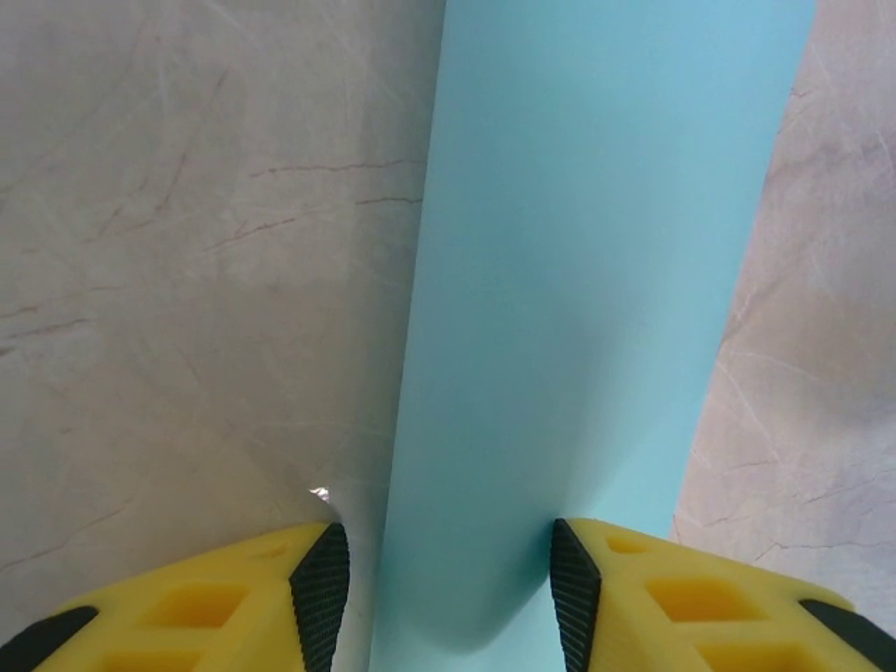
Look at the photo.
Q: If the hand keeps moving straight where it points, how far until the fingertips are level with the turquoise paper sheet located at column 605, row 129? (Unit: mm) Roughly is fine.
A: 27 mm
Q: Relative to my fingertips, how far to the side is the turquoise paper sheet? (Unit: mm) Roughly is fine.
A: 26 mm right
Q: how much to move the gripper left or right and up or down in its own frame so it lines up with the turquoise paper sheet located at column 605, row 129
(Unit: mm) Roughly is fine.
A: 26 mm right and 64 mm up
